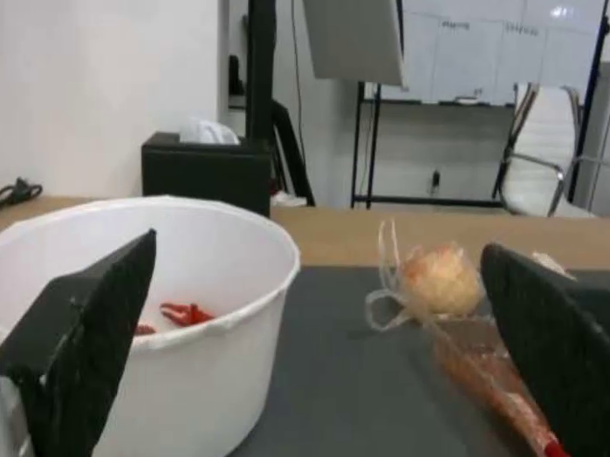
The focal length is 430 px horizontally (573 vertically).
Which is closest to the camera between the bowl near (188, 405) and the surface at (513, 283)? surface at (513, 283)
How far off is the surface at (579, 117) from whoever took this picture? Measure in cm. 267.9
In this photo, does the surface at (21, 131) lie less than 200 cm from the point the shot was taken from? yes
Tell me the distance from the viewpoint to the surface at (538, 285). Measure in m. 0.099
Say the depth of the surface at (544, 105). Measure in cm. 257.2
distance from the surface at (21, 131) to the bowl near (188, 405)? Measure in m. 0.677
